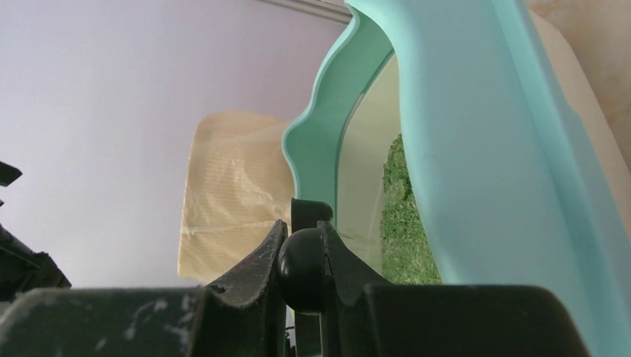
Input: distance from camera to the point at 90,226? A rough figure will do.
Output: 0.81 m
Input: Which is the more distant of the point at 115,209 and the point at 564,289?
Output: the point at 115,209
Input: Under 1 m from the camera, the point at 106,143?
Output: yes
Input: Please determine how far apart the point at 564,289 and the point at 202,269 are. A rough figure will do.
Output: 0.43 m
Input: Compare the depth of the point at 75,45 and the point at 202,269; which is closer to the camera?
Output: the point at 202,269
